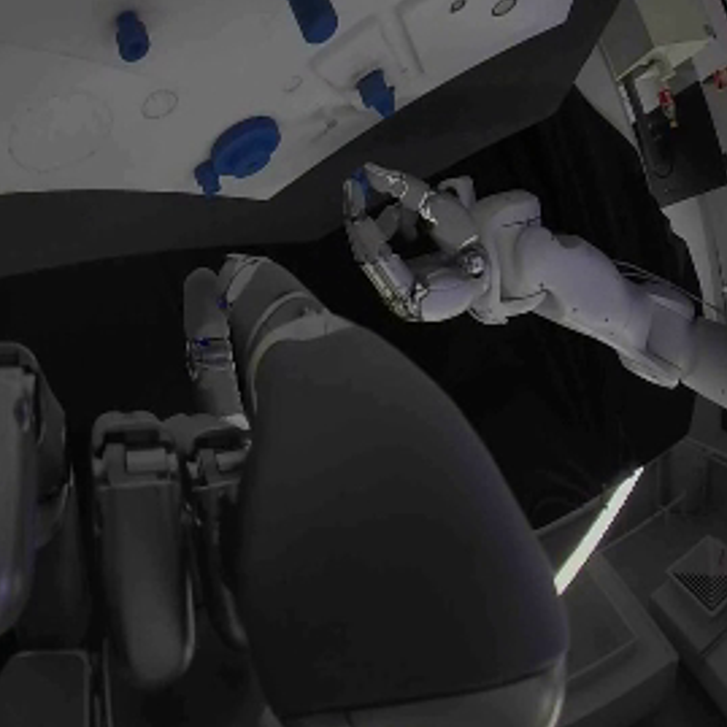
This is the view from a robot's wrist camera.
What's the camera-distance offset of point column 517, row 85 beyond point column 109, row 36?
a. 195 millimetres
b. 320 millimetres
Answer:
b. 320 millimetres
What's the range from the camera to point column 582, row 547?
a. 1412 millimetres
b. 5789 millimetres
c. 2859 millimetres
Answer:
a. 1412 millimetres
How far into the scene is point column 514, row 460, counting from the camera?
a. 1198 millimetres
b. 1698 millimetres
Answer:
a. 1198 millimetres
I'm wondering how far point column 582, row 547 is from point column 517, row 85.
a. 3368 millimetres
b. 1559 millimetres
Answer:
b. 1559 millimetres
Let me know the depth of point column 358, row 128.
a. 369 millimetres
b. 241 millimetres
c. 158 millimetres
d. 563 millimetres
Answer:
a. 369 millimetres
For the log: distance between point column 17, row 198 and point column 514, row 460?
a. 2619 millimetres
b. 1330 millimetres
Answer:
b. 1330 millimetres
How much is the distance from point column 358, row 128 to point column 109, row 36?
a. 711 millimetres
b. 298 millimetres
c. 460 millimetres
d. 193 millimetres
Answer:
b. 298 millimetres
